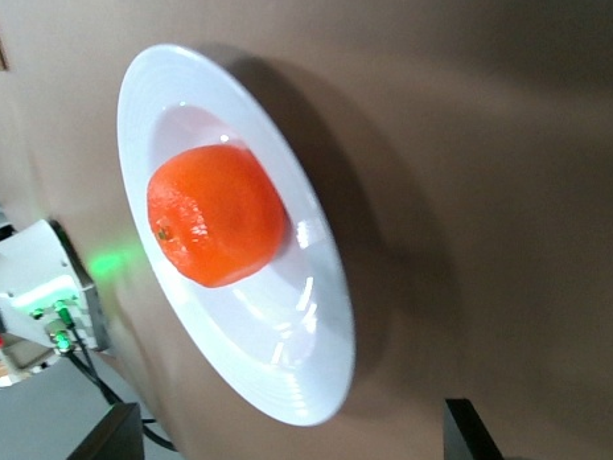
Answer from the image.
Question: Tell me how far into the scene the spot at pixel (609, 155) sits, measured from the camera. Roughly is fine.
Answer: About 6in.

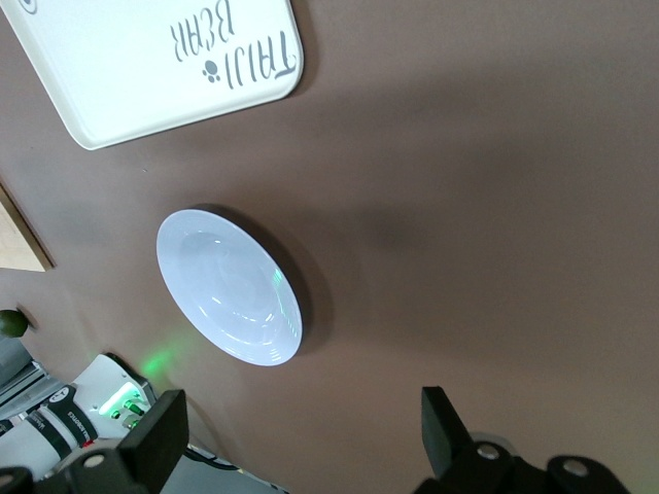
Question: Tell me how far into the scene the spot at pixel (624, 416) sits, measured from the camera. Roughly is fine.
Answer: About 13in.

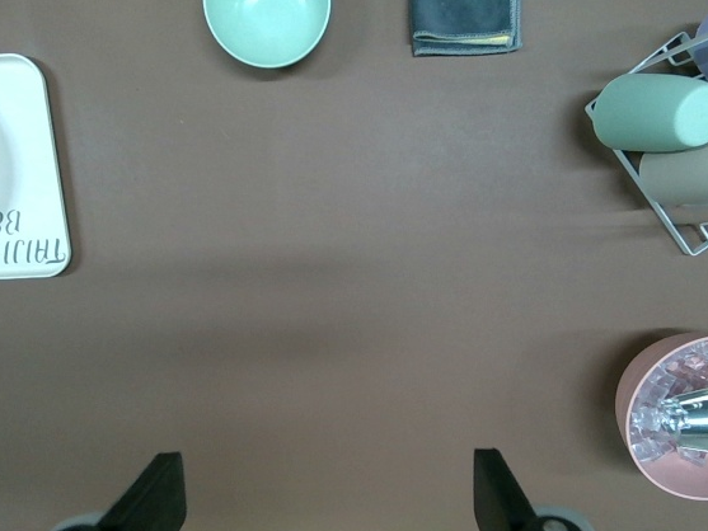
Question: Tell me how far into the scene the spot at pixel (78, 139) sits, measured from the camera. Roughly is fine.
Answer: About 24in.

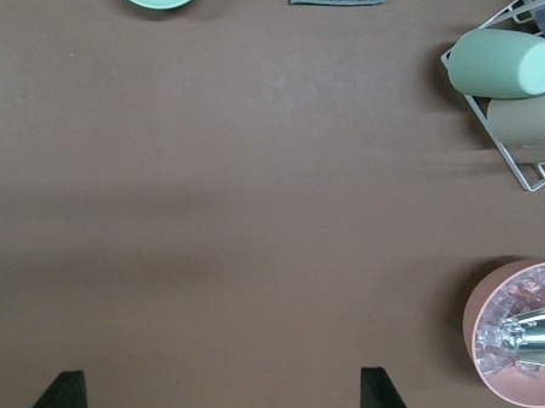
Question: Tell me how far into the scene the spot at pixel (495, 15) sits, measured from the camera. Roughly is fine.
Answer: About 24in.

